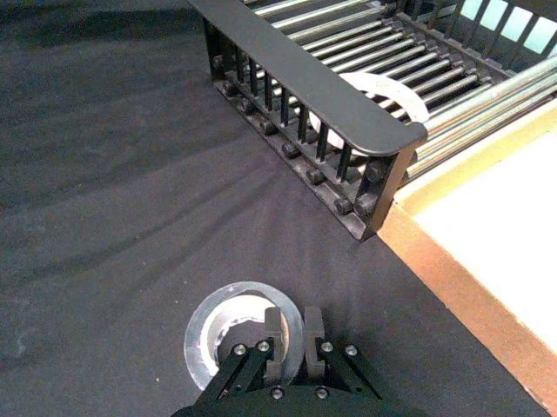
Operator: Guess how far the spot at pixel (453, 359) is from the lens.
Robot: 18.1 cm
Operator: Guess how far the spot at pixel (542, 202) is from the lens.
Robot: 24.2 cm
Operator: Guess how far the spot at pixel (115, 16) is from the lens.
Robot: 41.5 cm
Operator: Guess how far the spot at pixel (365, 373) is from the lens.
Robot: 14.0 cm
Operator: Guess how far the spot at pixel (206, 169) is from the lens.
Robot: 26.2 cm
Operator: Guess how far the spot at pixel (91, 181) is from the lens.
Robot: 25.6 cm
